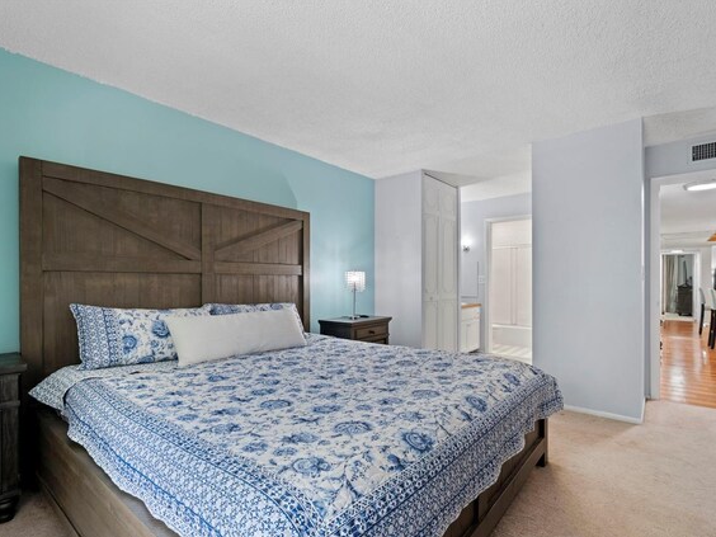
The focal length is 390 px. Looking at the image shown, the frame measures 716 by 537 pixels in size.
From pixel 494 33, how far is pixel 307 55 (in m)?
1.04

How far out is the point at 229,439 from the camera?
1.24m

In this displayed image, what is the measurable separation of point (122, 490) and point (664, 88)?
380cm

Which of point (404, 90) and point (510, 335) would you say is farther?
point (510, 335)

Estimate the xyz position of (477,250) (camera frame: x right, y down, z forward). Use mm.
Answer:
(1985, -295, 6361)

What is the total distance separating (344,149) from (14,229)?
104 inches

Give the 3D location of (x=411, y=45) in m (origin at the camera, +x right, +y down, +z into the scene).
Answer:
(0.30, -1.25, 2.15)

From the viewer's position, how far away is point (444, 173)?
4721mm

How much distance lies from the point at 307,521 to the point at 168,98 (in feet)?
9.59

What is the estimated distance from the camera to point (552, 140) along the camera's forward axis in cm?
363

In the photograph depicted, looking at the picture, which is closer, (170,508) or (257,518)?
(257,518)

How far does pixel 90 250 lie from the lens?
2496mm

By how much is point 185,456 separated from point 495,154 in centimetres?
387

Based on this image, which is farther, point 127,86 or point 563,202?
point 563,202

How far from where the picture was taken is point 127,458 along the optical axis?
54.0 inches

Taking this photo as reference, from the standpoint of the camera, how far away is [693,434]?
9.48ft

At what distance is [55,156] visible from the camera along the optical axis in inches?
95.5

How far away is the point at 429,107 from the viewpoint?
2941mm

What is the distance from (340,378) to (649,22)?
241 centimetres

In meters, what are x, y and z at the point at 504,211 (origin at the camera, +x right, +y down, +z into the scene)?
(2.30, -0.90, 6.03)

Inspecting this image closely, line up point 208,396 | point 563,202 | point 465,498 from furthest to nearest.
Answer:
point 563,202
point 208,396
point 465,498

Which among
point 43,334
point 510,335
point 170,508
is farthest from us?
point 510,335

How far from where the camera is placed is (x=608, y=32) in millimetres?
2039
